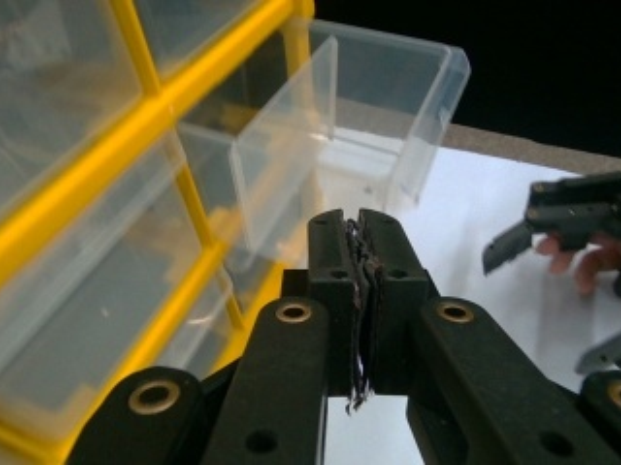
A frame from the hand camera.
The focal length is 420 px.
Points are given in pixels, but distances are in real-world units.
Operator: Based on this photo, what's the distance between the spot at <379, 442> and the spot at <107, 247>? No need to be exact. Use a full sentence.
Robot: The actual distance between the spot at <379, 442> and the spot at <107, 247> is close to 22 centimeters.
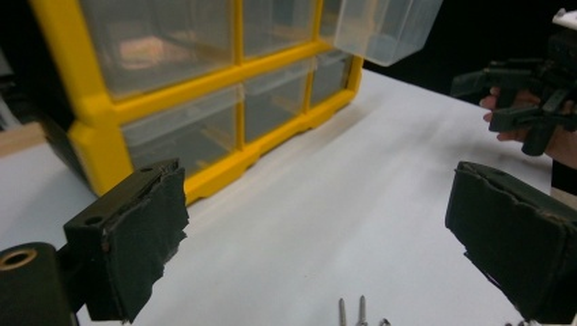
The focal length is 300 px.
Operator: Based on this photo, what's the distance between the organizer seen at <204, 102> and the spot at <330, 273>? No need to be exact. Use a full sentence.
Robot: The actual distance between the organizer seen at <204, 102> and the spot at <330, 273> is close to 18 centimeters.
